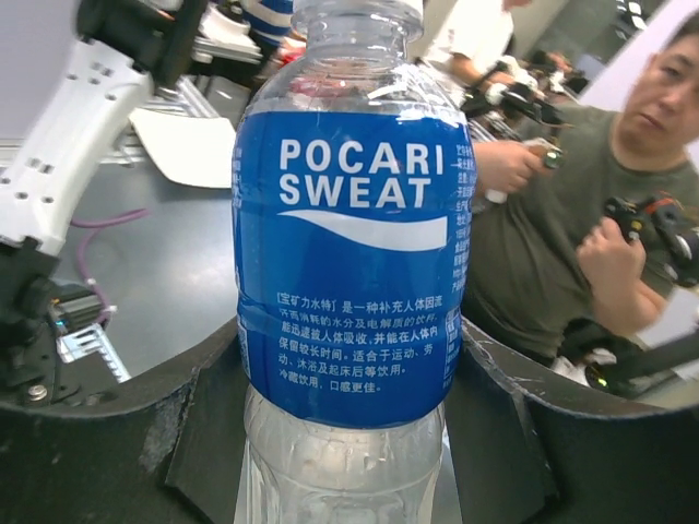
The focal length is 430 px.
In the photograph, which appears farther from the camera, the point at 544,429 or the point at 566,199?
the point at 566,199

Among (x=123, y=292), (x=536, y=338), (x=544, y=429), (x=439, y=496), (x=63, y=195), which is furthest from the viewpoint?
(x=536, y=338)

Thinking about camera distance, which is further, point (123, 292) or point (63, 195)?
point (123, 292)

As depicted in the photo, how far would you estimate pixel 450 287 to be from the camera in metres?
0.105

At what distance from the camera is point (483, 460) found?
0.094m

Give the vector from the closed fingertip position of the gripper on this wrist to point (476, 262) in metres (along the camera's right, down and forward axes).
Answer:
(0.291, -0.024, 0.849)

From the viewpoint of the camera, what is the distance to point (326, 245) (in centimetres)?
9.3

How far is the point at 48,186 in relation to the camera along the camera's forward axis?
356mm

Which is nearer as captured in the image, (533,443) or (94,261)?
(533,443)

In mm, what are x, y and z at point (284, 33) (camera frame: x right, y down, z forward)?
(-235, -792, 1447)

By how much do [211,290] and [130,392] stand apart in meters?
0.569

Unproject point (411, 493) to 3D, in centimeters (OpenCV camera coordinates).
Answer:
(1.6, 6.2, 11.5)

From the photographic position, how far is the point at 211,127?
875 mm

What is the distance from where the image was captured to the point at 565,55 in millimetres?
3768

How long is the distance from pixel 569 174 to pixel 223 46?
0.939 metres

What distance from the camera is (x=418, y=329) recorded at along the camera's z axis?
0.101 metres

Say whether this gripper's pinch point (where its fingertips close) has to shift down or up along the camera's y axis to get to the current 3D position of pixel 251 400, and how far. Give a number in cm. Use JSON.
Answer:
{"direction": "down", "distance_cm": 1.8}

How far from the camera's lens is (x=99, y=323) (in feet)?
1.643

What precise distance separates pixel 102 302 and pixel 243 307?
0.495 metres

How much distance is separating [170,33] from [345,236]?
0.394 metres

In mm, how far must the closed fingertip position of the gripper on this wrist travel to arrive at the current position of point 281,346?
50

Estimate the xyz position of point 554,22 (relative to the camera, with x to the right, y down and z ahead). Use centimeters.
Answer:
(180.3, -218.1, 379.1)

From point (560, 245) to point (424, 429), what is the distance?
0.840m

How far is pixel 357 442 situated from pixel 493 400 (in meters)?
0.038

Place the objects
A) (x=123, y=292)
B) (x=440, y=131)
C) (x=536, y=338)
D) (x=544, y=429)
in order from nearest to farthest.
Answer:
(x=544, y=429), (x=440, y=131), (x=123, y=292), (x=536, y=338)

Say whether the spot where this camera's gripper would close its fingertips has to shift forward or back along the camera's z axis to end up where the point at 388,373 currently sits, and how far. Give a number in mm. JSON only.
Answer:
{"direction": "back", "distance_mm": 49}

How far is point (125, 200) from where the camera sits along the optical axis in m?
0.650
